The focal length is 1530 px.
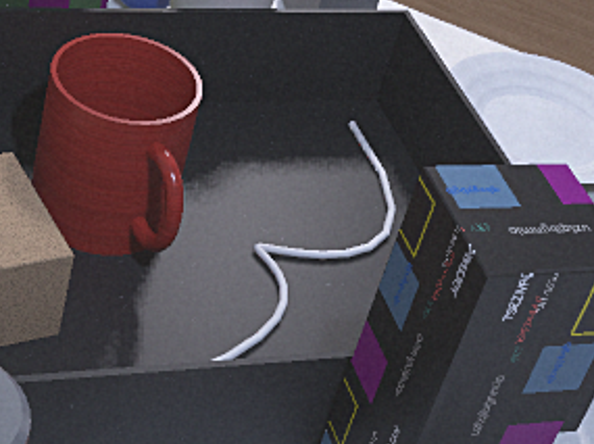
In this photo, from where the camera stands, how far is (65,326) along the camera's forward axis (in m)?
0.821

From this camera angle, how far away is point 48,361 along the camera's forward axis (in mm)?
798

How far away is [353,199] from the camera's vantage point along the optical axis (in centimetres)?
96.6

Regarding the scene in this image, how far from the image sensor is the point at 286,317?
0.868 meters

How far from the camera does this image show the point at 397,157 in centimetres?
101.1
